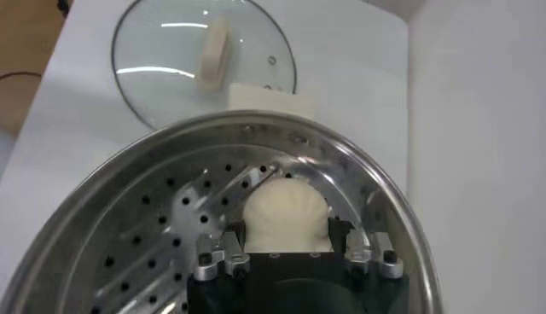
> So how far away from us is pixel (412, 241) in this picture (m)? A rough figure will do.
0.25 meters
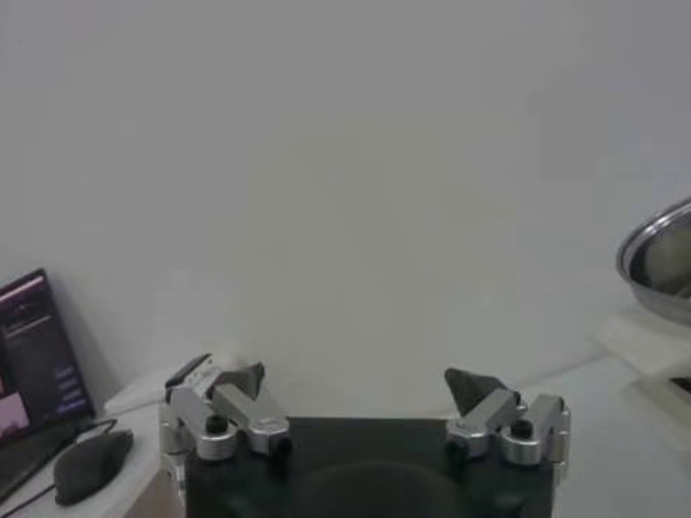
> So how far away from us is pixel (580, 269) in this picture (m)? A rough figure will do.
0.62 meters
